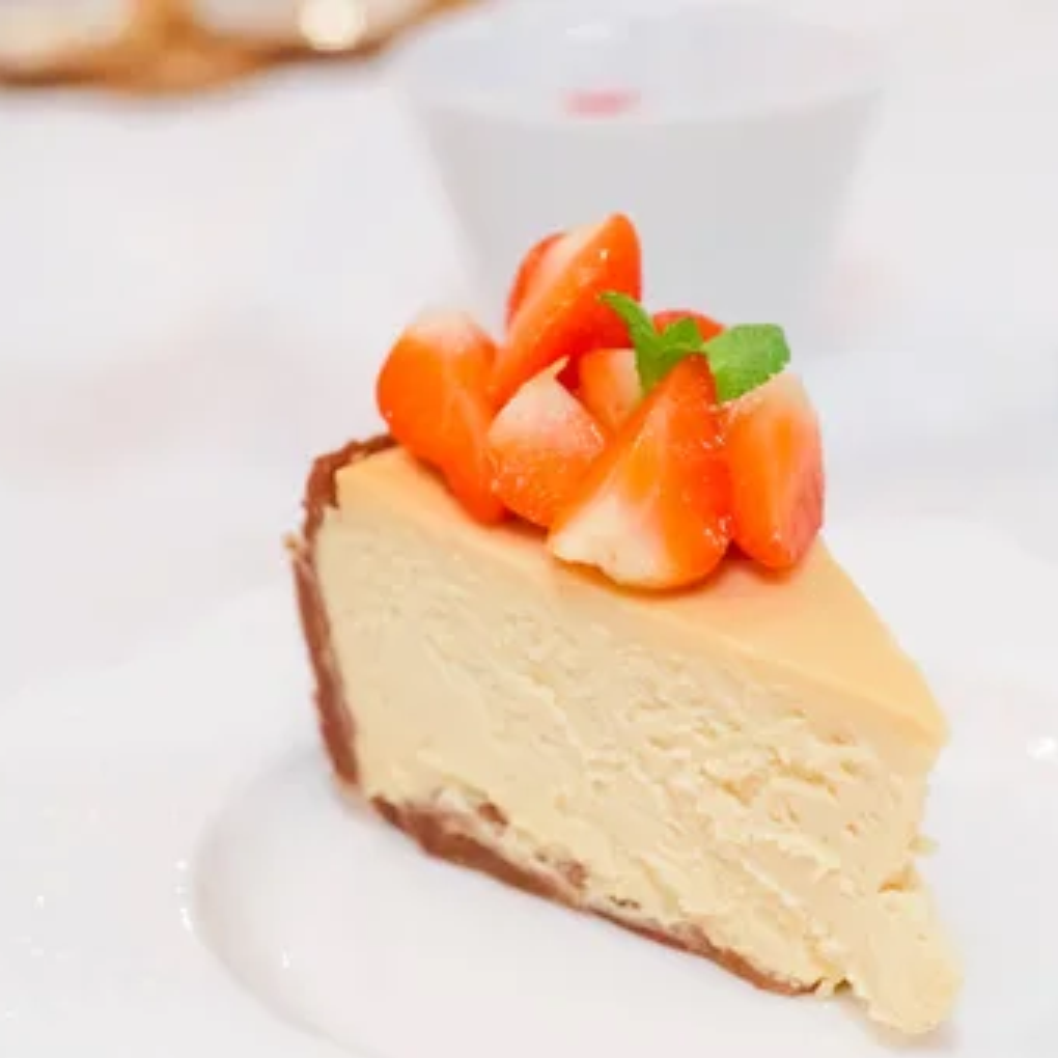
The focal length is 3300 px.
### What does the slice of cake at pixel (x=630, y=651) measure lengthwise?
Around 4.8 inches long.

### Looking at the picture, what's the actual width of the slice of cake at pixel (x=630, y=651)?
That'd be about 3.0 inches.

### How much jaw opening does the strawberry slice at pixel (x=658, y=490) require?
About 0.8 inches, judging by the image.

### Actual length of the creamy cake filling, please.
It's about 4.3 inches long.

### Quick question, how long is the green mint sprig?
Approximately 1.1 inches.

